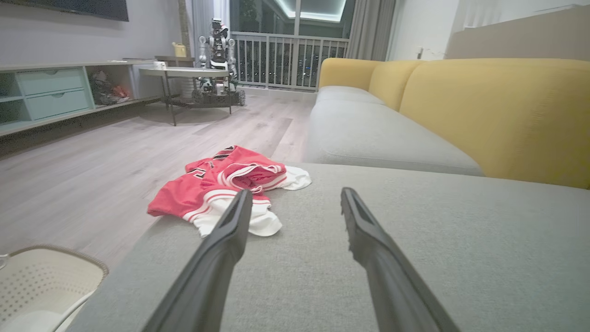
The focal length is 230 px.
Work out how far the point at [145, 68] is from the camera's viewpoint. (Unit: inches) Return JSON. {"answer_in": 77.3}
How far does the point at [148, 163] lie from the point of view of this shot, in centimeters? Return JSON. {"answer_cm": 134.0}
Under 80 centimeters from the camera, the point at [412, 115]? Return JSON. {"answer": false}
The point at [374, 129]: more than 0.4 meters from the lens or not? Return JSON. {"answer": true}
